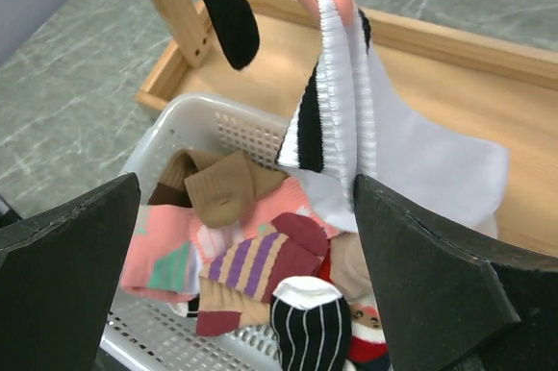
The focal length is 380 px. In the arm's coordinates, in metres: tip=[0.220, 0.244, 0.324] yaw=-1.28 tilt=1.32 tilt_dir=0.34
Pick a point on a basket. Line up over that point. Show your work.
Basket: at (146, 336)
Spot straight below the gripper: (305, 265)
Error right in the picture: about -0.152 m
Error up in the picture: about -0.066 m
Picture right, in the arm's axes = (cos(yaw), sin(yaw)) = (cos(-1.28), sin(-1.28)) = (0.287, -0.958)
Picture up, in the arm's axes = (-sin(yaw), cos(yaw)) = (0.958, 0.287)
Move = error right * picture right + error up * picture up = -0.152 * (0.287, -0.958) + (-0.066) * (0.958, 0.287) = (-0.107, 0.127) m
New position = tip + move = (0.220, 0.244) + (-0.107, 0.127) = (0.113, 0.371) m
Length of the move = sqrt((-0.107)^2 + 0.127^2) = 0.166 m
Lined up before the move (within 0.02 m)? 0.166 >= 0.02, so no
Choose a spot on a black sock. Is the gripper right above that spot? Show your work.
Black sock: at (313, 336)
Spot straight below the gripper: (305, 265)
Error right in the picture: about 0.003 m
Error up in the picture: about -0.064 m
Picture right, in the arm's axes = (cos(yaw), sin(yaw)) = (cos(-1.28), sin(-1.28)) = (0.287, -0.958)
Picture up, in the arm's axes = (-sin(yaw), cos(yaw)) = (0.958, 0.287)
Move = error right * picture right + error up * picture up = 0.003 * (0.287, -0.958) + (-0.064) * (0.958, 0.287) = (-0.060, -0.021) m
New position = tip + move = (0.220, 0.244) + (-0.060, -0.021) = (0.160, 0.223) m
Length of the move = sqrt((-0.060)^2 + (-0.021)^2) = 0.064 m
Lined up (within 0.02 m)? 0.064 >= 0.02, so no
